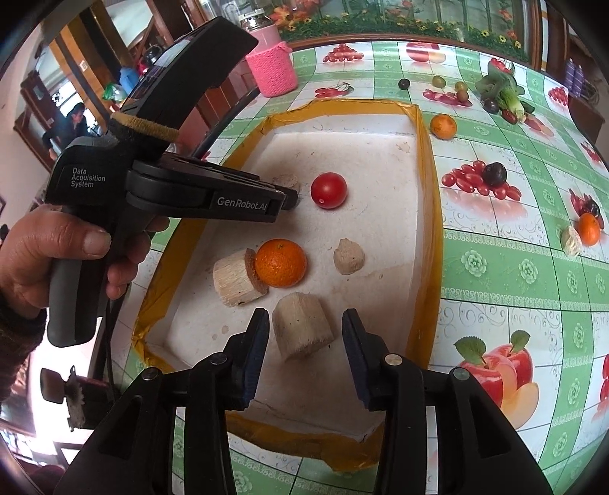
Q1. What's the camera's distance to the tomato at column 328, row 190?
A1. 0.179 m.

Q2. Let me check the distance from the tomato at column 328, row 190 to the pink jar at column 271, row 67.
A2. 0.318 m.

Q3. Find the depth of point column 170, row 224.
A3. 0.249 m.

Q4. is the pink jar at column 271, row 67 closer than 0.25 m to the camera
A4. No.

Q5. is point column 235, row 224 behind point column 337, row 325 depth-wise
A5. Yes.

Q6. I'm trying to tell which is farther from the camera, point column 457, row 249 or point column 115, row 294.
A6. Point column 457, row 249.

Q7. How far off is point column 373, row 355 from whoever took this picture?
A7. 0.074 m.

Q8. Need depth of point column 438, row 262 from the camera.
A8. 0.105 m.

